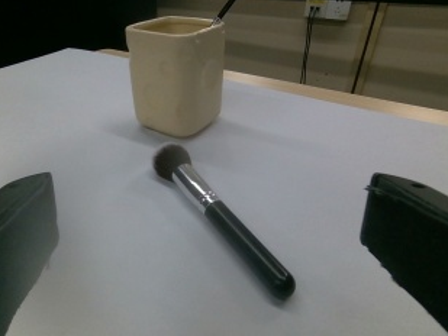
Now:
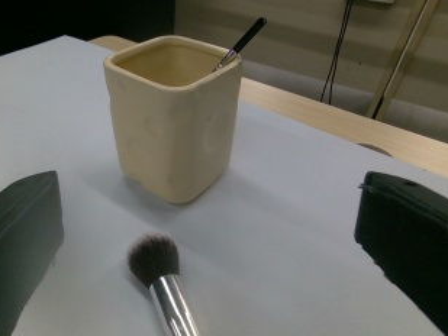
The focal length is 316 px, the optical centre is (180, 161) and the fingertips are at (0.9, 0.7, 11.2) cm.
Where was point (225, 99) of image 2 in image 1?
[215, 51]
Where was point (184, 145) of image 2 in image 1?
[188, 82]
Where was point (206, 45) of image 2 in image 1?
[197, 19]
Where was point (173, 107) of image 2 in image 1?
[180, 50]
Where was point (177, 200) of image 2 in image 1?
[184, 133]
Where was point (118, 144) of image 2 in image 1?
[135, 96]
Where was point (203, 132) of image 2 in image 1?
[201, 73]
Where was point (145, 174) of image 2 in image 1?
[158, 114]
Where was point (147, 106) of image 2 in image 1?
[160, 53]
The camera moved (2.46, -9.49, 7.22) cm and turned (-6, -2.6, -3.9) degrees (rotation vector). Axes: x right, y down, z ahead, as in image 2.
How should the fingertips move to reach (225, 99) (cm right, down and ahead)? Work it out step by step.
In image 1: (215, 51)
Lens distortion: small
Without the rotation = (215, 51) rotated by (6, 2.6, 3.9) degrees = (240, 15)
Disparity in y = 15 − 99 = -84 px
Pixels from centre = 15 − 161 = -146 px
Depth = (focal length × move down − pixels from centre × move ahead) / disparity = (316 × (-9.49) − (-146) × 7.22) / (-84) = (-2998.84 − (-1054.12)) / (-84) = -1944.72 / (-84) = 23.2 cm
Right of the camera = (x − centre x) × depth / focal length = (225 − 180) × 23.2 / 316 = 3.3 cm
Down from the camera = (y − centre y) × depth / focal length = (99 − 161) × 23.2 / 316 = -4.6 cm
Offset = (right, down, depth) − fingertips = (3.3, -4.6, 23.2) − (0.9, 0.7, 11.2) = (2.4, -5.3, 12.0) cm
Between the fingers? no
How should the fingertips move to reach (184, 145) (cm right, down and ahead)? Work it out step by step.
In image 1: (188, 82)
Lens distortion: small
Without the rotation = (188, 82) rotated by (6, 2.6, 3.9) degrees = (210, 47)
Disparity in y = 47 − 145 = -98 px
Pixels from centre = 47 − 161 = -114 px
Depth = (focal length × move down − pixels from centre × move ahead) / disparity = (316 × (-9.49) − (-114) × 7.22) / (-98) = (-2998.84 − (-823.08)) / (-98) = -2175.76 / (-98) = 22.2 cm
Right of the camera = (x − centre x) × depth / focal length = (184 − 180) × 22.2 / 316 = 0.3 cm
Down from the camera = (y − centre y) × depth / focal length = (145 − 161) × 22.2 / 316 = -1.1 cm
Offset = (right, down, depth) − fingertips = (0.3, -1.1, 22.2) − (0.9, 0.7, 11.2) = (-0.6, -1.8, 11.0) cm
Between the fingers? no
